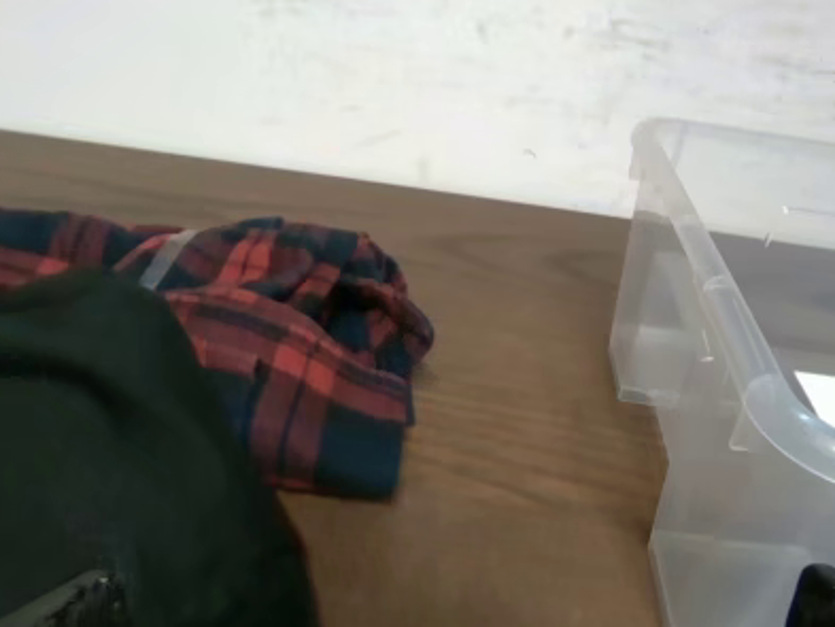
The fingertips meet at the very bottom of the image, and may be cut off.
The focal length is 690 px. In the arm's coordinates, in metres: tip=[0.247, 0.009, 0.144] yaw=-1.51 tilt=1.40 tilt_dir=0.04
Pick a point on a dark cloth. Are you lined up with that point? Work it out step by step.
Dark cloth: pixel (283, 292)
Going straight down, the gripper lands: below the image
Offset right in the image ≈ -0.067 m
Offset up in the image ≈ 0.233 m
Image right, in the arm's axes = (cos(yaw), sin(yaw)) = (cos(-1.51), sin(-1.51)) = (0.061, -0.998)
Image up, in the arm's axes = (-sin(yaw), cos(yaw)) = (0.998, 0.061)
Move = offset right * image right + offset up * image up = -0.067 * (0.061, -0.998) + 0.233 * (0.998, 0.061) = (0.228, 0.081) m
New position = tip + move = (0.247, 0.009) + (0.228, 0.081) = (0.475, 0.090) m
Distance to move = sqrt(0.228^2 + 0.081^2) = 0.242 m
Lined up (within 0.02 m)? 0.242 >= 0.02, so no
